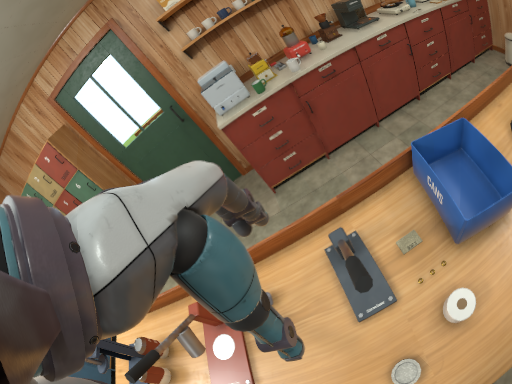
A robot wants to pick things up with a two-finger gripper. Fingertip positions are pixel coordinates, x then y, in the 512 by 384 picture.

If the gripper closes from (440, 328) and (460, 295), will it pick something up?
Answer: No

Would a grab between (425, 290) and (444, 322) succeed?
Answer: No

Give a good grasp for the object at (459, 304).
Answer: [[449, 290], [466, 323]]

